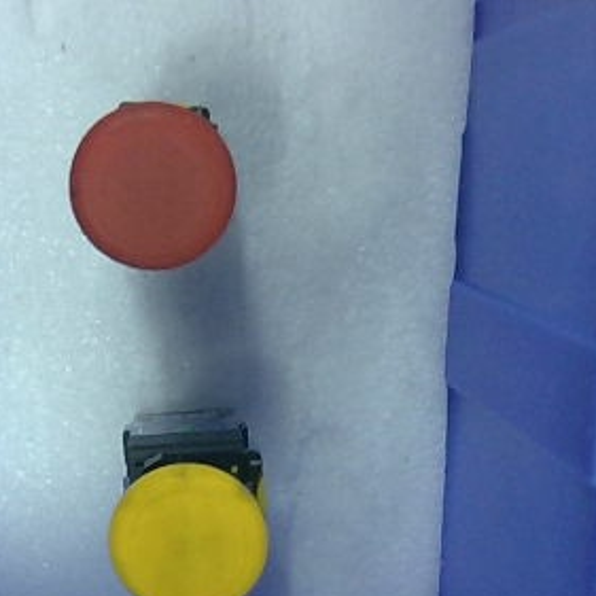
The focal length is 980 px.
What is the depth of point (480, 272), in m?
0.277
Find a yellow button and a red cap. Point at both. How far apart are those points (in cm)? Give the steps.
Yellow button: at (187, 533), depth ≈ 23.3 cm
Red cap: at (153, 177), depth ≈ 21.8 cm
Offset in the image plane ≈ 8.3 cm
Depth offset = 23.3 - 21.8 = 1.5 cm
Distance = √(offset in the image plane² + depth offset²) = √(8.3² + 1.5²) = 8.4 cm
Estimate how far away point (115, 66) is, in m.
0.286
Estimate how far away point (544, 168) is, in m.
0.237
